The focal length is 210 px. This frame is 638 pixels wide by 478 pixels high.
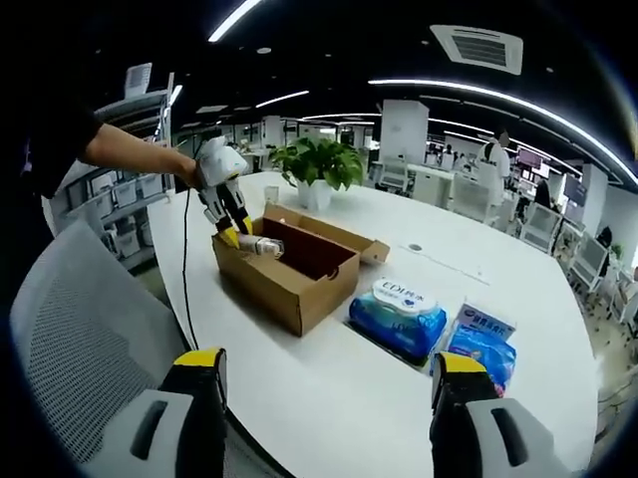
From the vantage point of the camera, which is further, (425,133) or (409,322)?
(425,133)

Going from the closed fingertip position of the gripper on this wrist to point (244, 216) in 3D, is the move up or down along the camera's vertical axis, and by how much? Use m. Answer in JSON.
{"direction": "up", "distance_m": 0.131}

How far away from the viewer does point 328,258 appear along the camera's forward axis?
1.380ft

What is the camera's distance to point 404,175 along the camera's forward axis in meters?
3.10

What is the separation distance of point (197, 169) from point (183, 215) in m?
0.72

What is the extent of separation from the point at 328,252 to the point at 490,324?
0.34m

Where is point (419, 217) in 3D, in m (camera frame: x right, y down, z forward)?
(0.382, -0.167, 0.842)

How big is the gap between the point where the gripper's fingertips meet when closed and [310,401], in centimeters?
16.6

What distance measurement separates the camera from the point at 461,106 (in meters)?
3.69

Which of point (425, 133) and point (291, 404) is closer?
point (291, 404)

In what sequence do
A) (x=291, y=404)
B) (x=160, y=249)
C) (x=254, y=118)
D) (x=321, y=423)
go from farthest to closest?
(x=254, y=118)
(x=160, y=249)
(x=291, y=404)
(x=321, y=423)

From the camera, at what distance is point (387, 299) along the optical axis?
305mm

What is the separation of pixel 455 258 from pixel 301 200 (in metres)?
0.64

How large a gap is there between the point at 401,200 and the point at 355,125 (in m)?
5.58

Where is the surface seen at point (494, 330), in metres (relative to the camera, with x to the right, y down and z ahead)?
(0.285, 0.128, 0.266)

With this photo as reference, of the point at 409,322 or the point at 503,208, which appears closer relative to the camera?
the point at 409,322

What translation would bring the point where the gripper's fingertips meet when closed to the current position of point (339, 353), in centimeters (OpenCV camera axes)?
(0.2, 9.1, 16.6)

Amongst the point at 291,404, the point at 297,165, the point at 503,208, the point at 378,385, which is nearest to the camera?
the point at 291,404

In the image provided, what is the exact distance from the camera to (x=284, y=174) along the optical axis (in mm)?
868

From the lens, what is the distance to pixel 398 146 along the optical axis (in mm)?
4905

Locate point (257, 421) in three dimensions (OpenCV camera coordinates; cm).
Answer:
(-9.0, 20.4, 18.8)

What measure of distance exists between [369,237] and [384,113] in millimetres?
5750

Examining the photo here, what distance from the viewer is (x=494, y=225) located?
166.8 cm

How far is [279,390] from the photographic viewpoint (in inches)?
9.16

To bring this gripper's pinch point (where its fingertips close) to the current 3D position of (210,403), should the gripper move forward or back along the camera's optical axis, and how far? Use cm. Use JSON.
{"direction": "back", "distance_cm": 6.8}

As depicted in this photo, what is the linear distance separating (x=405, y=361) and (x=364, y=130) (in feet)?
21.19

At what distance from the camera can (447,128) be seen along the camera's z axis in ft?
15.36
